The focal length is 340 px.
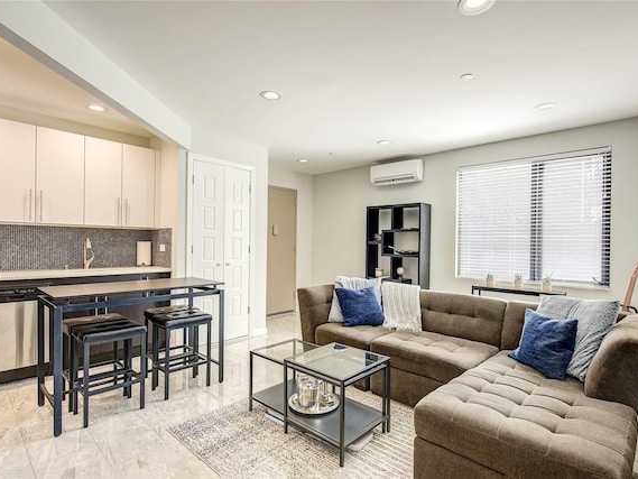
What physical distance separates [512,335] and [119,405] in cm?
305

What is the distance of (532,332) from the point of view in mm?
2230

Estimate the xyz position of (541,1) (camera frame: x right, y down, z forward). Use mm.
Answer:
(1128, -1207, 1708)

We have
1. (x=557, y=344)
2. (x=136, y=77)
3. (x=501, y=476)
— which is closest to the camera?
(x=501, y=476)

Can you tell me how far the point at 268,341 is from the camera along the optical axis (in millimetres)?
4299

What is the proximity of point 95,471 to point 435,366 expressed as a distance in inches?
84.0

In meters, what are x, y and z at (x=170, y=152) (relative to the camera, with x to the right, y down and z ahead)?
(-1.69, -1.00, 3.97)

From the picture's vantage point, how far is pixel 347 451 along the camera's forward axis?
2.04 m

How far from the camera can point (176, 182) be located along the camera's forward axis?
12.6 feet

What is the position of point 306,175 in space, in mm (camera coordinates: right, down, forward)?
(-222, -1178, 6312)

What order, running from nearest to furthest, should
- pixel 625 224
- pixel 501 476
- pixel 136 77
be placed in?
pixel 501 476 → pixel 136 77 → pixel 625 224

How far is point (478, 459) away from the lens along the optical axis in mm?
1508

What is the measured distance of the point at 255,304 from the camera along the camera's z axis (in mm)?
4578

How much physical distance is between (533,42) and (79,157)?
4086mm

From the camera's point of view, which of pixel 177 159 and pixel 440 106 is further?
pixel 177 159

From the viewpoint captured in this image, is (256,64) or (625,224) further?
(625,224)

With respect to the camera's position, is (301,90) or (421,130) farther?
(421,130)

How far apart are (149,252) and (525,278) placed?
448 cm

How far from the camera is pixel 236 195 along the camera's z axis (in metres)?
4.36

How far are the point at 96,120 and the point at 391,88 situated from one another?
10.3 feet

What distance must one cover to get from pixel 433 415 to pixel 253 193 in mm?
3531

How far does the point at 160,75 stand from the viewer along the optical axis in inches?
103

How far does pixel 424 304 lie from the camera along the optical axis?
3.17m
